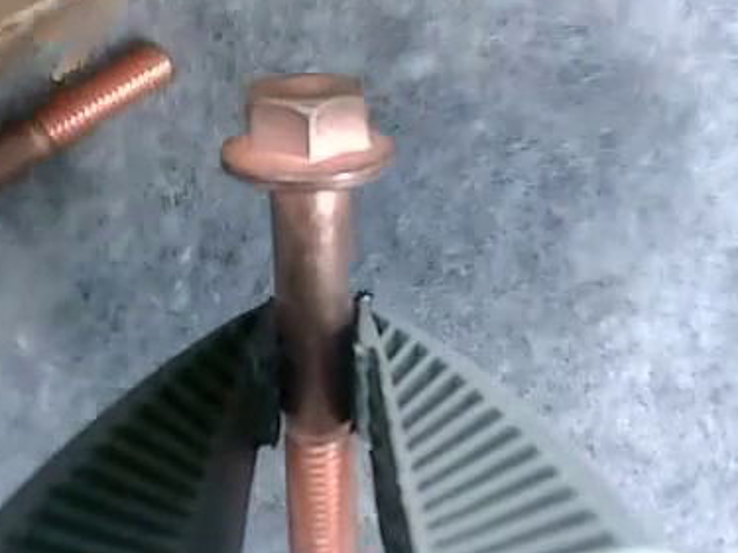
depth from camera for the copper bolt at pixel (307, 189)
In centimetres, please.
11.3
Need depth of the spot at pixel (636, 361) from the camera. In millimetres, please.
218
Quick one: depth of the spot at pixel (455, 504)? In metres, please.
0.093
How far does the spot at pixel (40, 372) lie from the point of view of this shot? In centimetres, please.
18.9
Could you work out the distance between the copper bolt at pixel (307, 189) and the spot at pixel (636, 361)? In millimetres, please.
131
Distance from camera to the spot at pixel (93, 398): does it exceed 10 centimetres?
yep
